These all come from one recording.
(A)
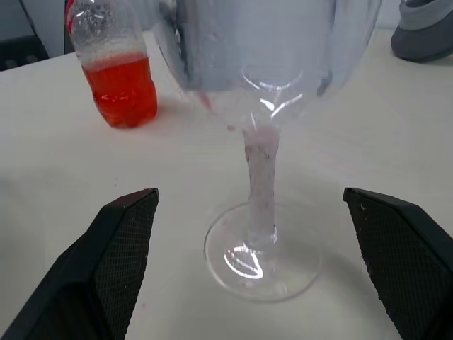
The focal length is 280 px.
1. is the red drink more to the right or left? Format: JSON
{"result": "left"}
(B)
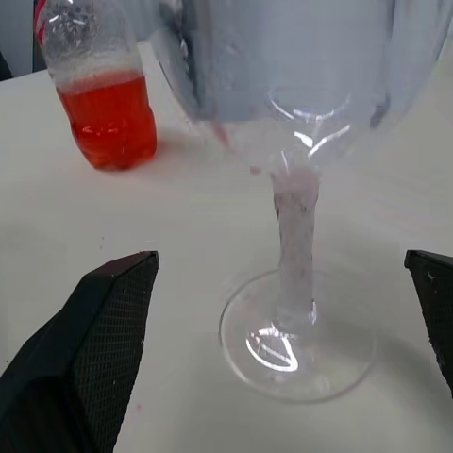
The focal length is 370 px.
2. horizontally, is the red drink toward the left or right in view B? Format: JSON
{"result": "left"}
